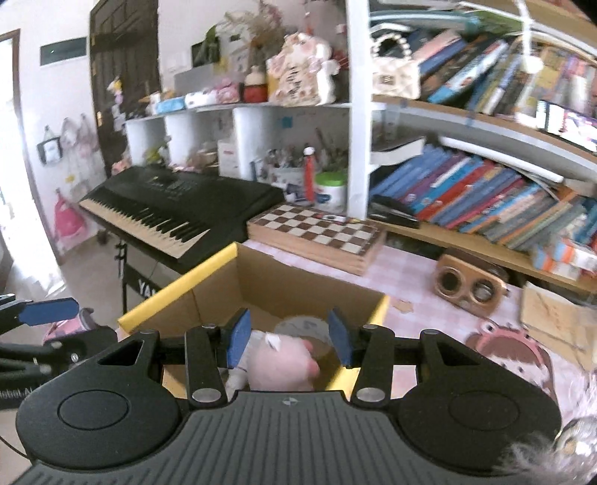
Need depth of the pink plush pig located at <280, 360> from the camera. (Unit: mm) 252 millimetres.
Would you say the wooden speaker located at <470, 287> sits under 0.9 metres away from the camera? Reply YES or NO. YES.
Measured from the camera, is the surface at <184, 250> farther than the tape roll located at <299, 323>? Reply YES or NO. YES.
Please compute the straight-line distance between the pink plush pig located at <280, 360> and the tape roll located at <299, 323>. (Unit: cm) 13.6 centimetres.
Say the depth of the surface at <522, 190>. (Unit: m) 0.448 metres.
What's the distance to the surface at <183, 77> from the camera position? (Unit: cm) 104.8 centimetres.
